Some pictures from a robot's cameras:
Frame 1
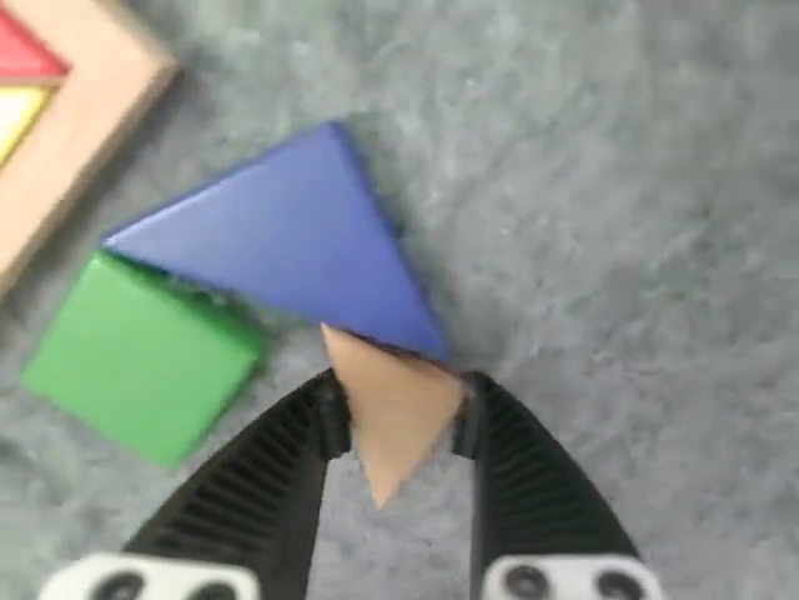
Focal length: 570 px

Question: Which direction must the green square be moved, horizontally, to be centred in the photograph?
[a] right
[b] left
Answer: a

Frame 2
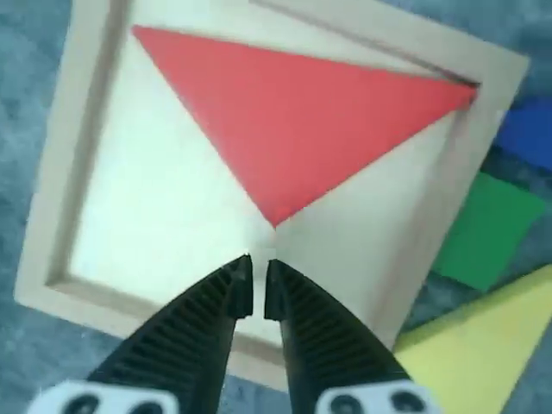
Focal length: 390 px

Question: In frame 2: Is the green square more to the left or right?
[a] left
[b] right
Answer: b

